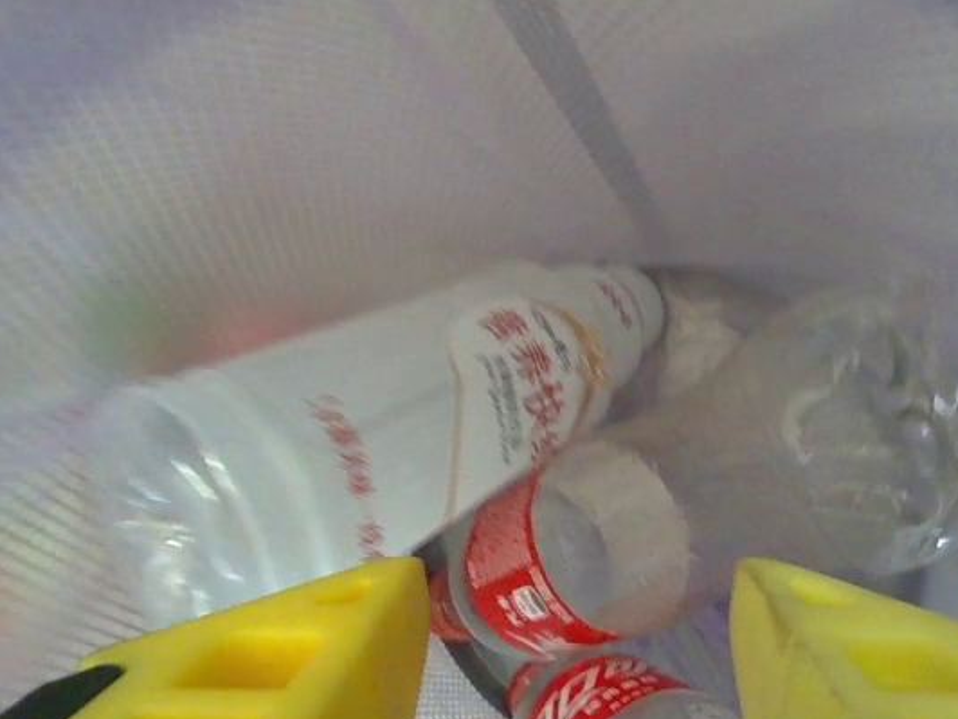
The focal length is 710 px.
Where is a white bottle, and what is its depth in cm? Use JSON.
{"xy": [305, 458], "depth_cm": 14.3}
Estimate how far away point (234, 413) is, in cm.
13.9
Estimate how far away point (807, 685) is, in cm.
6.6
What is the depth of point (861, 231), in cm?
14.7
